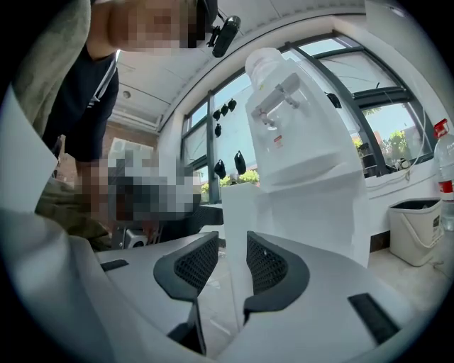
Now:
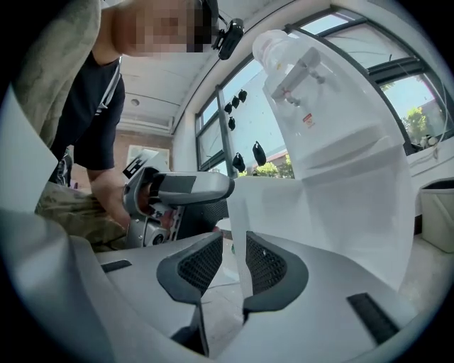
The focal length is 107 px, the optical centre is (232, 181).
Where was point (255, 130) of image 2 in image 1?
[240, 139]
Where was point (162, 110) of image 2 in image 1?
[152, 107]
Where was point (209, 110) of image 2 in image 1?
[199, 113]
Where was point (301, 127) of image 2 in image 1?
[272, 147]
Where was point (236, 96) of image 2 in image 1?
[226, 105]
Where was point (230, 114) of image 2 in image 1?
[218, 121]
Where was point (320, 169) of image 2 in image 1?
[282, 186]
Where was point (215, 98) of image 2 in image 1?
[206, 103]
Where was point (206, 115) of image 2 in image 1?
[195, 118]
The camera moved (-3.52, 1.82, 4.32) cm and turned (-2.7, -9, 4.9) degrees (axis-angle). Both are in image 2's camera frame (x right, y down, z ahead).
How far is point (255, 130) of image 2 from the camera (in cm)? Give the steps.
Match in image 1: (240, 139)
Lens distortion: small
Corrected for the turn = (240, 139) rotated by (2.7, 9, -4.9) degrees = (254, 131)
Shift in x = 254 - 255 = -1 px, too small to triangulate
Depth ≈ 117.9 cm
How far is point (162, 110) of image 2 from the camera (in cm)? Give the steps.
Match in image 1: (152, 107)
Lens distortion: too large to triangulate
Depth ≈ 226.6 cm
